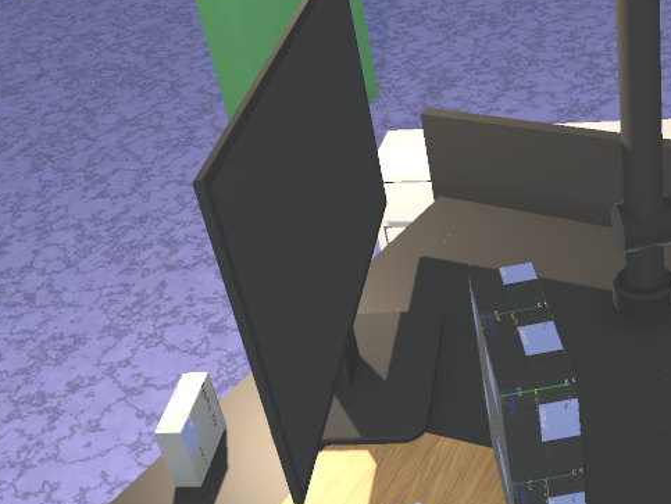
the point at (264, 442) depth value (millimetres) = 1045
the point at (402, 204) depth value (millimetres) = 1880
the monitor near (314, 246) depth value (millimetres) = 936
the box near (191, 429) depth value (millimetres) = 992
